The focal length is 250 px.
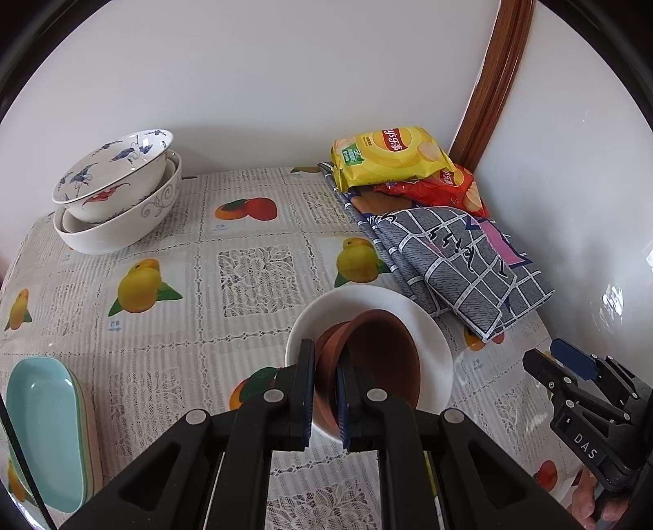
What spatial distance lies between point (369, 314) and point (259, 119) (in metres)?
0.376

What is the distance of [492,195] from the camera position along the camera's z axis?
468mm

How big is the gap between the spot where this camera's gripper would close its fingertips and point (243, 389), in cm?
9.9

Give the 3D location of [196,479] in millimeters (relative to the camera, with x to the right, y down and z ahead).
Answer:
(-33, 51, 45)

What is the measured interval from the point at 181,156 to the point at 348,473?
1.564 ft

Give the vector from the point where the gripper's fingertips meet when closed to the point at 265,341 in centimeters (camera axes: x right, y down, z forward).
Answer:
(-5.0, 1.6, 8.5)

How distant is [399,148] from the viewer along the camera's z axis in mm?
324

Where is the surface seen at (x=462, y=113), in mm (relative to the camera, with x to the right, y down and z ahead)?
(328, -401, 419)

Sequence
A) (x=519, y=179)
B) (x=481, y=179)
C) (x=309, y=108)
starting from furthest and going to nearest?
(x=481, y=179) → (x=519, y=179) → (x=309, y=108)

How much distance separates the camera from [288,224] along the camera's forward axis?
313mm

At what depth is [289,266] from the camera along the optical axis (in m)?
0.269

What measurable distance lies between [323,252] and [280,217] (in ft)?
0.271

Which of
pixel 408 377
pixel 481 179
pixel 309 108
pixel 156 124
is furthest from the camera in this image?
pixel 481 179

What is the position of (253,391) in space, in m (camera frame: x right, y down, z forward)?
(-0.056, 0.087, 0.187)

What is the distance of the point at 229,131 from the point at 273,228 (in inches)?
8.03

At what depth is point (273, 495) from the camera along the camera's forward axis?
5.40 inches

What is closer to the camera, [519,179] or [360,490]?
[360,490]

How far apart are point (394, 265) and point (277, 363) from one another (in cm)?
17.0

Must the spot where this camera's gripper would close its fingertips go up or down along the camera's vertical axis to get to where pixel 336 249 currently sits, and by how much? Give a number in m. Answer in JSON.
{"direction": "up", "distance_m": 0.075}

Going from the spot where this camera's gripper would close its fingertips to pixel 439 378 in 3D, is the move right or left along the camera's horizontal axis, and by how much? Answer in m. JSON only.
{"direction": "right", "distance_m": 0.088}

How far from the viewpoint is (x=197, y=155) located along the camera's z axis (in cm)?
34.2

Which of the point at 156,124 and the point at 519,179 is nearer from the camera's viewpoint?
the point at 156,124

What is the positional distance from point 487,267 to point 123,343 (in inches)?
17.59

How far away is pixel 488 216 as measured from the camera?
357 millimetres

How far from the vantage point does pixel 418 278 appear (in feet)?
0.838

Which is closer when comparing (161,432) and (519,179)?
(161,432)

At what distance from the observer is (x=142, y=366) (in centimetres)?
17.3
